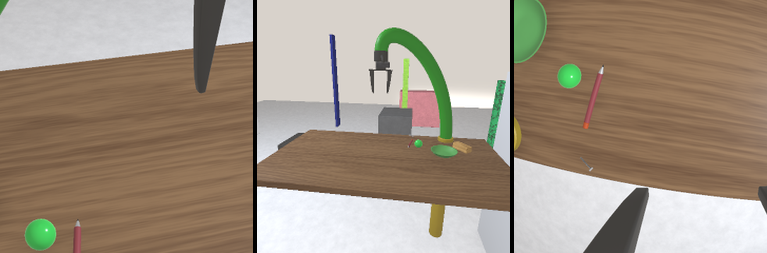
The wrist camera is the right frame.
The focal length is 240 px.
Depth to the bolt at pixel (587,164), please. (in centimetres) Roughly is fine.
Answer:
about 46 cm
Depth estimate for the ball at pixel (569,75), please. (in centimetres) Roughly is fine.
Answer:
about 39 cm
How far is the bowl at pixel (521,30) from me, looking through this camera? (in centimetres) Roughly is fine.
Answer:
about 43 cm
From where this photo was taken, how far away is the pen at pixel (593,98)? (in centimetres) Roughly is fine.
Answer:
about 43 cm
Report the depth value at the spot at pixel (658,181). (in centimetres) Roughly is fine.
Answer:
about 45 cm
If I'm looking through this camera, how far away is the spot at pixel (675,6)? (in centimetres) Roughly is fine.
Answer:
about 38 cm
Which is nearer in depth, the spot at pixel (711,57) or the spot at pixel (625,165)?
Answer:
the spot at pixel (711,57)
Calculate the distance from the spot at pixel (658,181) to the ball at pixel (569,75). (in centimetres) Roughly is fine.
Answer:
about 25 cm
